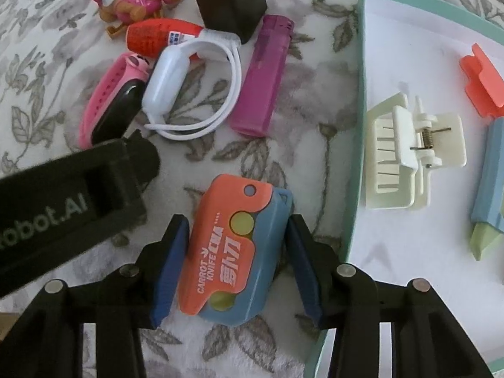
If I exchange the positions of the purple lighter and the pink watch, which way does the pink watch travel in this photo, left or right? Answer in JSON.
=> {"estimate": "right"}
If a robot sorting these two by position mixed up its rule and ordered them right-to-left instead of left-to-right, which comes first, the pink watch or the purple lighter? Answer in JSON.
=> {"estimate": "the purple lighter"}
